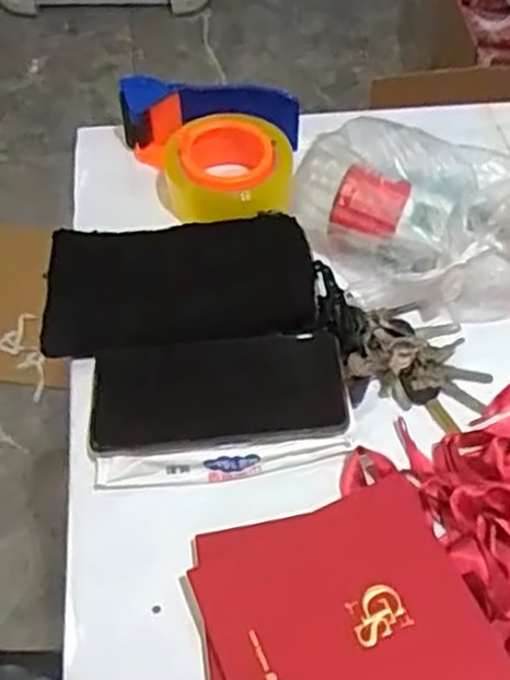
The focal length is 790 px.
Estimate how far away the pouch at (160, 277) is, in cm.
58.6
